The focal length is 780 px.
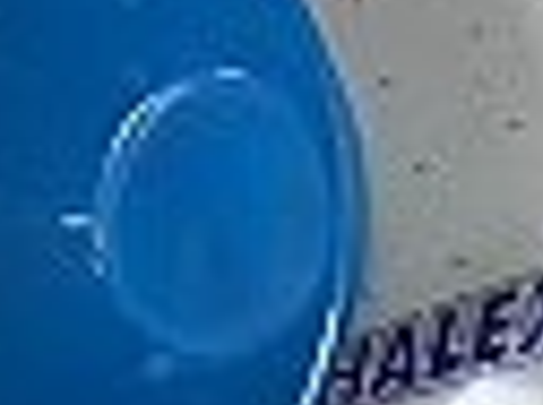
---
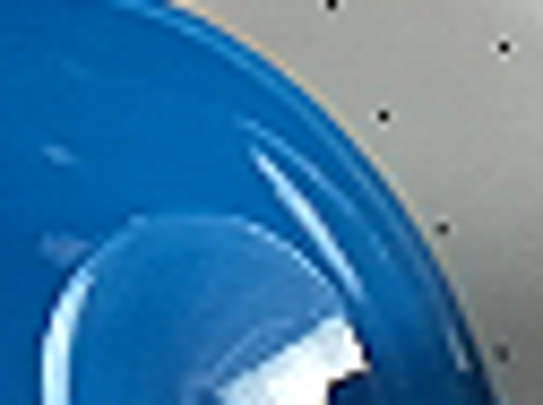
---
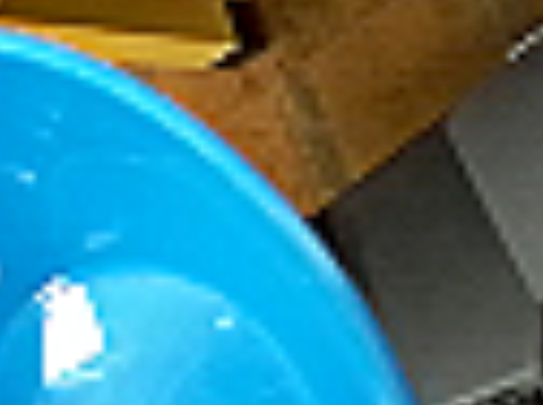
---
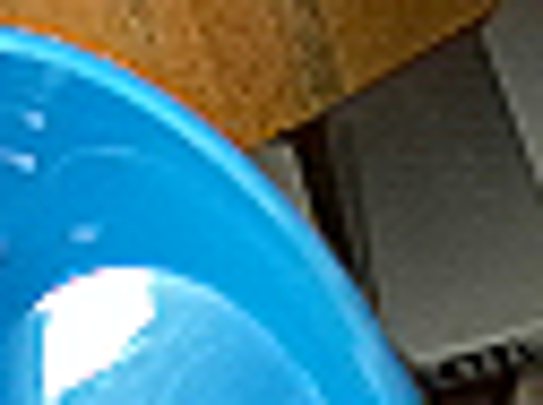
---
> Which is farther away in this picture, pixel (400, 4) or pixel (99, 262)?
pixel (400, 4)
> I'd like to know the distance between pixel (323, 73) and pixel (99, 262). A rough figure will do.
808 mm
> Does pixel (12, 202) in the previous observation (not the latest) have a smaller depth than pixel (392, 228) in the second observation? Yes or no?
no
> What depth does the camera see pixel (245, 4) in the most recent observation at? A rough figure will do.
1019 mm
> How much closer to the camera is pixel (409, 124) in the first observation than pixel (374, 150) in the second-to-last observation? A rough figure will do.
816 mm
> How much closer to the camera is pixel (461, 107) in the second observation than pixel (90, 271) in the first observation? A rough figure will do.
102 mm
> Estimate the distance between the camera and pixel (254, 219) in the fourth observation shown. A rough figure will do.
132 mm
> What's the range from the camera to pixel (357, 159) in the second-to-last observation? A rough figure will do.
1029 mm
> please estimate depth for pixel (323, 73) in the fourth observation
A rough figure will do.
954 mm
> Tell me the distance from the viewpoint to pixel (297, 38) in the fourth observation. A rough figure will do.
972 mm
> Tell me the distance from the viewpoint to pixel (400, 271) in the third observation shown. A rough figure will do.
715 mm
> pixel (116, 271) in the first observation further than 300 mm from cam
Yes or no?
no
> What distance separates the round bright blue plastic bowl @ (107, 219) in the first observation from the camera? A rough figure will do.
247 mm
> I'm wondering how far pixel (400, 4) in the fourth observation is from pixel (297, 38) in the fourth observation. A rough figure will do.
150 mm
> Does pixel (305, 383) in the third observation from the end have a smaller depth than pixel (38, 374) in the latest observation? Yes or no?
yes
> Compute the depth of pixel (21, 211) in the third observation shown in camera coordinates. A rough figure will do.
172 mm
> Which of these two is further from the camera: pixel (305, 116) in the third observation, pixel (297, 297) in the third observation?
pixel (305, 116) in the third observation
